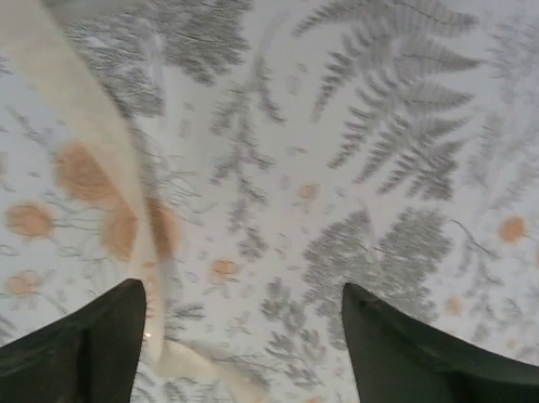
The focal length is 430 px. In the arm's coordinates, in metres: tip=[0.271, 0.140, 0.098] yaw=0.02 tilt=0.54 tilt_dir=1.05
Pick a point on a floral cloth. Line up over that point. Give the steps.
Floral cloth: pixel (374, 131)
Spot straight below the gripper: (195, 206)
Error right in the picture ~ 0.103 m
Error up in the picture ~ 0.034 m
Picture right, in the arm's axes = (cos(yaw), sin(yaw)) = (cos(0.02), sin(0.02)) = (1.000, 0.020)
Picture up, in the arm's axes = (-sin(yaw), cos(yaw)) = (-0.020, 1.000)
Move = error right * picture right + error up * picture up = 0.103 * (1.000, 0.020) + 0.034 * (-0.020, 1.000) = (0.102, 0.036) m
Goal = tip + move = (0.271, 0.140) + (0.102, 0.036) = (0.373, 0.176) m
Distance to move = sqrt(0.102**2 + 0.036**2) = 0.108 m
Lined up before the move (within 0.02 m)? 0.108 >= 0.02, so no
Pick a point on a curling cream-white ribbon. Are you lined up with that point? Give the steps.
Curling cream-white ribbon: pixel (2, 1)
Spot straight below the gripper: (195, 206)
Error right in the picture ~ -0.074 m
Error up in the picture ~ 0.097 m
Picture right, in the arm's axes = (cos(yaw), sin(yaw)) = (cos(0.02), sin(0.02)) = (1.000, 0.020)
Picture up, in the arm's axes = (-sin(yaw), cos(yaw)) = (-0.020, 1.000)
Move = error right * picture right + error up * picture up = -0.074 * (1.000, 0.020) + 0.097 * (-0.020, 1.000) = (-0.076, 0.096) m
Goal = tip + move = (0.271, 0.140) + (-0.076, 0.096) = (0.195, 0.236) m
Distance to move = sqrt((-0.076)**2 + 0.096**2) = 0.122 m
Lined up (within 0.02 m)? 0.122 >= 0.02, so no
